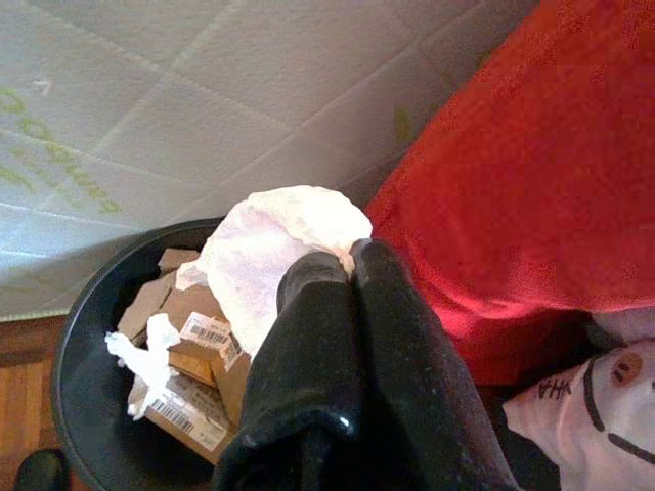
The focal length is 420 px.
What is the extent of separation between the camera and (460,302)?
0.258 meters

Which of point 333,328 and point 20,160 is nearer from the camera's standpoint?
point 333,328

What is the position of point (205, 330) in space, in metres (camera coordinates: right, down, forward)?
(-0.152, 0.112, 0.518)

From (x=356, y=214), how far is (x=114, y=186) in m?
0.288

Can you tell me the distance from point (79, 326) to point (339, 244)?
0.414m

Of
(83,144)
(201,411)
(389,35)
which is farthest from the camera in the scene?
(201,411)

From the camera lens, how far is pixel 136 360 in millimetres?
473

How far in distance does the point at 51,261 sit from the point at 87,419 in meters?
0.178

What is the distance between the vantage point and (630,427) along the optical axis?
0.341 meters

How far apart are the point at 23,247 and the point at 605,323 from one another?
0.564 m

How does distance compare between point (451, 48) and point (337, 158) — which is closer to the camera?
point (451, 48)

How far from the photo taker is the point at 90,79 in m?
0.222

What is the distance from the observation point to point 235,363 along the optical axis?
510 mm

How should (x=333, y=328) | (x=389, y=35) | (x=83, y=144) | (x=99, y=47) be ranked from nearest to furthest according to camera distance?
(x=333, y=328) < (x=99, y=47) < (x=389, y=35) < (x=83, y=144)

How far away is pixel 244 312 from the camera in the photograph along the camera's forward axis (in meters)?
0.129

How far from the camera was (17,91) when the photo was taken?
22.1 cm

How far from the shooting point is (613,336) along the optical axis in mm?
363

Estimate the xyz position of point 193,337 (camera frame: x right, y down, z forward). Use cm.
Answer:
(-16.6, 11.9, 51.9)

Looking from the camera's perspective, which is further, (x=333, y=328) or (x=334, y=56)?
(x=334, y=56)

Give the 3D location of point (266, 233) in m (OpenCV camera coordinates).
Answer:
(-0.017, -0.003, 0.119)

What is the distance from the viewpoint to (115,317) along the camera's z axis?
460 millimetres

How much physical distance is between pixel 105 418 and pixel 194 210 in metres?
0.239

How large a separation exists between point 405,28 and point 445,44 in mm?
36
